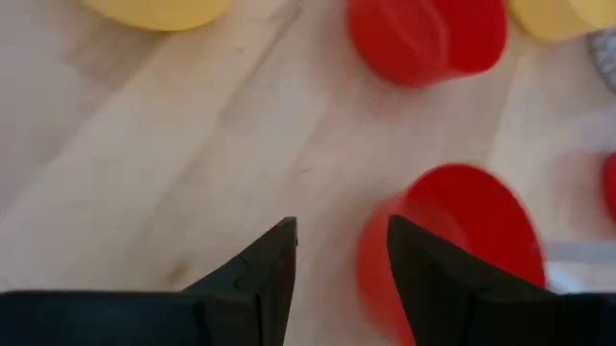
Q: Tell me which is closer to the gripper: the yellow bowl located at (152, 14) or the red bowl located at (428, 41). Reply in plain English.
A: From the fingertips, the nearer of the yellow bowl located at (152, 14) and the red bowl located at (428, 41) is the yellow bowl.
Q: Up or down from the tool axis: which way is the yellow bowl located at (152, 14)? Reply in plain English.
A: To aim directly at the yellow bowl located at (152, 14), the end effector must shift, in its own frame, up.
